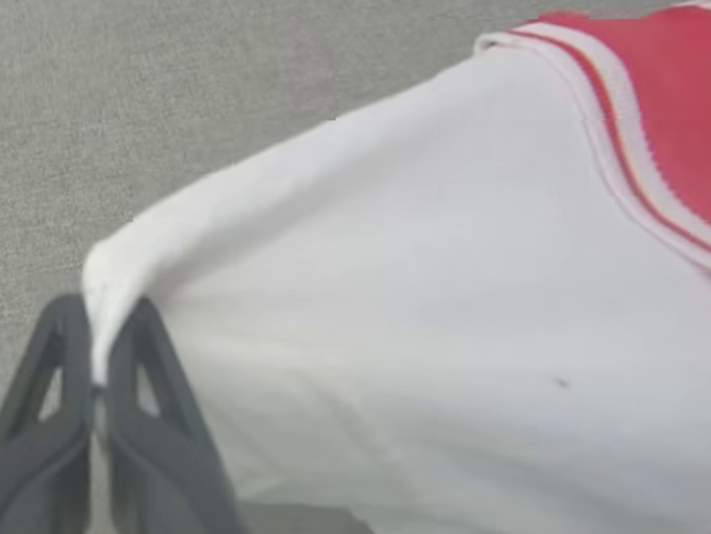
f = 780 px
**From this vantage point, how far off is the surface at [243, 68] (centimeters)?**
30.1 centimeters

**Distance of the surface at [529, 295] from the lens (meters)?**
0.133 meters

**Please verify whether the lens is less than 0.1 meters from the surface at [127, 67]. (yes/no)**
No

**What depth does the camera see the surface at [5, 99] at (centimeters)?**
27.9 centimeters

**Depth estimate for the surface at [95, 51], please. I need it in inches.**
11.9 inches

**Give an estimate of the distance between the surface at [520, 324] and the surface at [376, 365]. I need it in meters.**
0.026 meters

